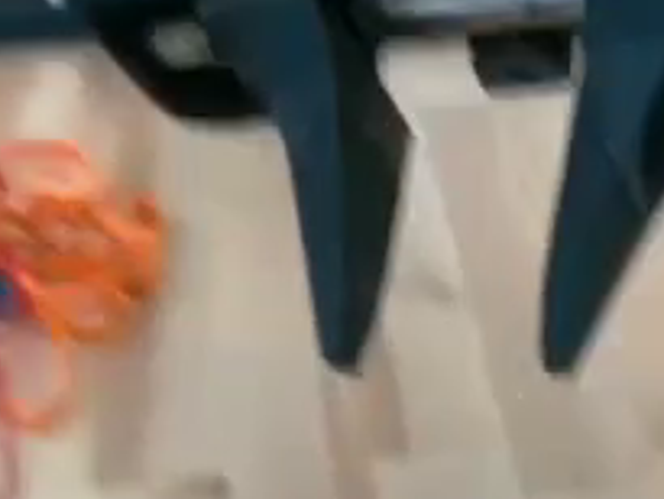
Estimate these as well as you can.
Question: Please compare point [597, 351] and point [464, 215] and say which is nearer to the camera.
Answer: Pretty sure it's point [597, 351].

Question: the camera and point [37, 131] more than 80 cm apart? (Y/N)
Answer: N

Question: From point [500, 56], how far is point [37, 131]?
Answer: Best guess: 29.0 cm.

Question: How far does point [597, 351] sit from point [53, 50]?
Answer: Roughly 31.2 cm.

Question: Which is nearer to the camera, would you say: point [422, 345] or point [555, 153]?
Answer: Point [422, 345] is closer to the camera.

